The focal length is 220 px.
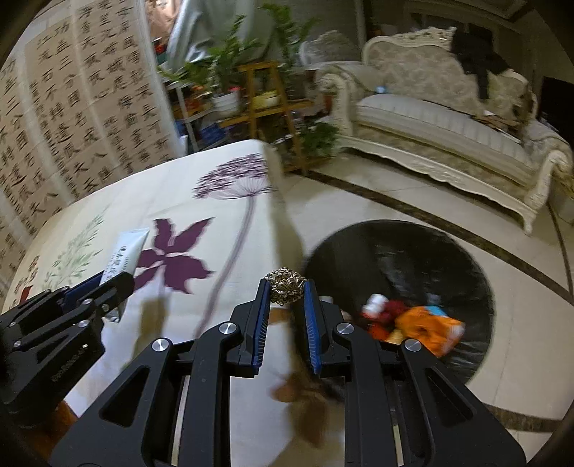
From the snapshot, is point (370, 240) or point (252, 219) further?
point (370, 240)

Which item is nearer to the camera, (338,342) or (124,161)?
(338,342)

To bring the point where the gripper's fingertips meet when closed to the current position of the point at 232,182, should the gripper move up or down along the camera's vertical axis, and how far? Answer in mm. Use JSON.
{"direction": "up", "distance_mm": 104}

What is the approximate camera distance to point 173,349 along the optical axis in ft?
0.214

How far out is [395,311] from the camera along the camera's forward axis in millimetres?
263

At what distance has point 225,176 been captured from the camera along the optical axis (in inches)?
12.20

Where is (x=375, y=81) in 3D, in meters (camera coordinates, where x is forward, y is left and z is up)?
(1.348, -0.692, 1.180)

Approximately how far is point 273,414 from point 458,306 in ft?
0.961

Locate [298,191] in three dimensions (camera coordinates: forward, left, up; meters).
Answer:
(1.322, -0.066, 0.244)

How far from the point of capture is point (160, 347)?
6.2cm

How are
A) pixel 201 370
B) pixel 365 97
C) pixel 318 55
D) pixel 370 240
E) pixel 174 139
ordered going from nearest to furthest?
pixel 201 370, pixel 370 240, pixel 174 139, pixel 365 97, pixel 318 55

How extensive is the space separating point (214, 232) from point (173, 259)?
53 mm

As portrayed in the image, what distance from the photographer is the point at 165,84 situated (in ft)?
2.895

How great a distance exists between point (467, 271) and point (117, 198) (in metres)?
0.623

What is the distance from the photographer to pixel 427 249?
0.987 ft

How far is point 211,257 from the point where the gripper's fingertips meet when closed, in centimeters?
10.5

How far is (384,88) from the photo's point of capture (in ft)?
4.645

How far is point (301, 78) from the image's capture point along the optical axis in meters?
1.049

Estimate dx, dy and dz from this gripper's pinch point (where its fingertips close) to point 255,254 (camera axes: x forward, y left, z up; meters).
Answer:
(0.068, 0.030, 0.016)

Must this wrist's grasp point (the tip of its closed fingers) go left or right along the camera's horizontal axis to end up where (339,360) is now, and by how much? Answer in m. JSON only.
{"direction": "right", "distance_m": 0.017}

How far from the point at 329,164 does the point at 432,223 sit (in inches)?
32.30

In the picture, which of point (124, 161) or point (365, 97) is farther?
point (365, 97)

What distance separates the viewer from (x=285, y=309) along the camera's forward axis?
0.159 m

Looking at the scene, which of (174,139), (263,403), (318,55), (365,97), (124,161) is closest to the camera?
(263,403)

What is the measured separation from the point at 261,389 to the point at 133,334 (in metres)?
0.128

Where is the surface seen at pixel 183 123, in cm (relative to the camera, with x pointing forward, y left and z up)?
(111.0, 62.6, 64.8)

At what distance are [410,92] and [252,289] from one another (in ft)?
6.398
